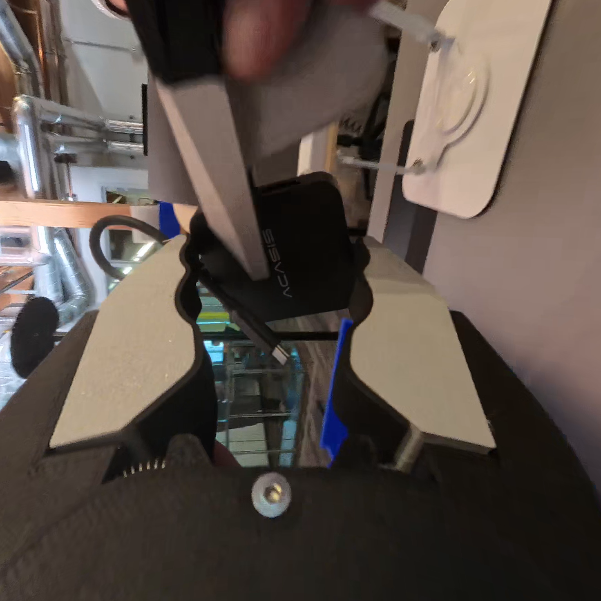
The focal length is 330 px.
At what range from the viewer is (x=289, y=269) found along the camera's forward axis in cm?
13.4

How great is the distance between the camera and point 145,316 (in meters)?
0.085

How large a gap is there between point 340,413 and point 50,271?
3835mm

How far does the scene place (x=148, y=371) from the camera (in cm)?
7.2

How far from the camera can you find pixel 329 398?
18.46 inches

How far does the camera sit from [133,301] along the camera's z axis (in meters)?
0.089

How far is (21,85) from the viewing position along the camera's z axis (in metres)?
2.502

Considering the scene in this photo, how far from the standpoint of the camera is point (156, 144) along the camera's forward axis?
47.6 centimetres

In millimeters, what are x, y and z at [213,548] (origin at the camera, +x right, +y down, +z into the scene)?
(-12, 32, 47)

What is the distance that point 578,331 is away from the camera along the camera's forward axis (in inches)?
9.91

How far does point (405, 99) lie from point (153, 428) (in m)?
0.534

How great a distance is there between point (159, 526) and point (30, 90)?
12.894ft

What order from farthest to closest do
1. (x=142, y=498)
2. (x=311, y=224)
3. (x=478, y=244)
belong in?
(x=478, y=244) > (x=311, y=224) > (x=142, y=498)

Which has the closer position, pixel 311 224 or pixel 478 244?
pixel 311 224

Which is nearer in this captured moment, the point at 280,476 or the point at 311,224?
the point at 280,476

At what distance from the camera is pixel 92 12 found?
3.178 meters

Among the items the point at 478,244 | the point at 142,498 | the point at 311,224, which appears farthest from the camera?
the point at 478,244

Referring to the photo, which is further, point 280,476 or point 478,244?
point 478,244

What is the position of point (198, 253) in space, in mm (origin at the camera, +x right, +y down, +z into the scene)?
(-42, -20, 129)

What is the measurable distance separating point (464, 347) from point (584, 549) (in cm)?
3.7

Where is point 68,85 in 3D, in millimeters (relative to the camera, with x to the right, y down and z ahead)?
(-2720, -2528, 3395)

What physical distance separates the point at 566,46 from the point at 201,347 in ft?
1.125

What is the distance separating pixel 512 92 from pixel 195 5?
327 mm
